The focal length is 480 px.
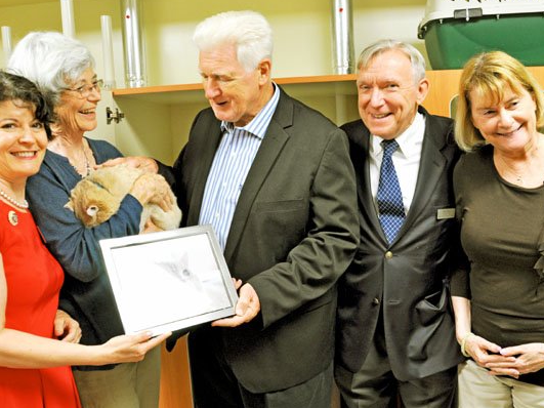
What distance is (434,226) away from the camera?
1432 millimetres

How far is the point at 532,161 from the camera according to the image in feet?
4.23

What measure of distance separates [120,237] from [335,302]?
0.65m

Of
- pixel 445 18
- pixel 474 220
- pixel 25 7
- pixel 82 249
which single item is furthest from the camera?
pixel 25 7

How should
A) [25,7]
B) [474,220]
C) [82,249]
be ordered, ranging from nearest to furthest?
[82,249] < [474,220] < [25,7]

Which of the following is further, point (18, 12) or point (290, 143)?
point (18, 12)

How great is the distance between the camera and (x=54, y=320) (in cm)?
114

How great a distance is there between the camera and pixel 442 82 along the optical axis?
5.54ft

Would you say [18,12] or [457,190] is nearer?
[457,190]

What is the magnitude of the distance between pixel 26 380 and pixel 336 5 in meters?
1.71

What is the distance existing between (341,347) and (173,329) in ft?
2.14

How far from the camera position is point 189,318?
3.69 ft

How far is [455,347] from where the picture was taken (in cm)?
146

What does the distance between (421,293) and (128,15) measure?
1625mm

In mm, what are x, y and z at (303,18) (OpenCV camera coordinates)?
(147, -854, 2217)

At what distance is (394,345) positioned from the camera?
1452 mm

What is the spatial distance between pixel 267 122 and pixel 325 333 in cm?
62

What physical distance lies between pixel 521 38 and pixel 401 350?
1.13 meters

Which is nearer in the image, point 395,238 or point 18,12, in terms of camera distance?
point 395,238

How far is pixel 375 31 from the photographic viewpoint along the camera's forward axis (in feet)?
7.15

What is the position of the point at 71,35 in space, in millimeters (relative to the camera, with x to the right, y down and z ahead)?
(-750, -630, 1802)

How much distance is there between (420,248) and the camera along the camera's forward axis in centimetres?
143

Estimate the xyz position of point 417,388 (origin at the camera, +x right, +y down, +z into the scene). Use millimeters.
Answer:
(449, 568, 1495)
